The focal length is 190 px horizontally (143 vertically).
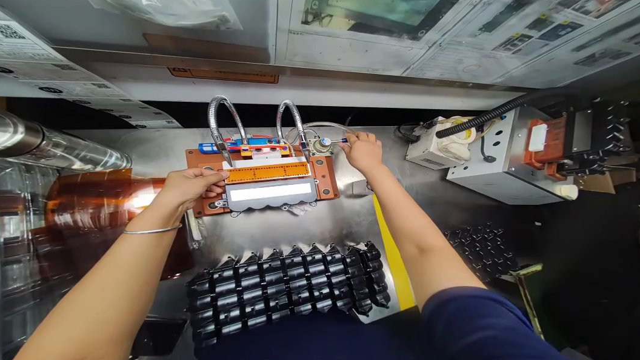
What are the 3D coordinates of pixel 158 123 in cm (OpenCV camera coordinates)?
(-39.6, -18.3, 48.5)

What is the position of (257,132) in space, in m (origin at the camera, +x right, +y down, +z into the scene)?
(-0.169, -0.171, 0.526)

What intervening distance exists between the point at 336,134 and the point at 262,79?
0.940 feet

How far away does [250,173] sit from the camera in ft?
1.25

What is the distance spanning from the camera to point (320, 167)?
447mm

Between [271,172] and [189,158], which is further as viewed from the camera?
[189,158]

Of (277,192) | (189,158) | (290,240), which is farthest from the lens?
(290,240)

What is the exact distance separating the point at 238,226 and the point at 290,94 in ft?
1.34

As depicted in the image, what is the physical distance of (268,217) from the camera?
531 mm

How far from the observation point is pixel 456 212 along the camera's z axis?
0.68 m

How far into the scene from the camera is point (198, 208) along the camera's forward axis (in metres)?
0.42

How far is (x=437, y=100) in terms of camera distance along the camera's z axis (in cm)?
52.4

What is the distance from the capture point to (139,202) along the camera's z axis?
370mm

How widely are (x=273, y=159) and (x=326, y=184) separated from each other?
0.455 feet

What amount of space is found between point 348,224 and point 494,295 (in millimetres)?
349

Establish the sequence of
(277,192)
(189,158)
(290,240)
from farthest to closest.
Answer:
(290,240), (189,158), (277,192)

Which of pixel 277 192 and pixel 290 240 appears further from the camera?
pixel 290 240

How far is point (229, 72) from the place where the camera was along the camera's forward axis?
28.7 centimetres

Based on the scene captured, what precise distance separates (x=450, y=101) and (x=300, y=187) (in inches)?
21.49

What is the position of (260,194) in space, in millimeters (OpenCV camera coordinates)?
(-114, 37, 371)

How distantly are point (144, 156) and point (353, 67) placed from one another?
0.50 m

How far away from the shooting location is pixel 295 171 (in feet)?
1.33
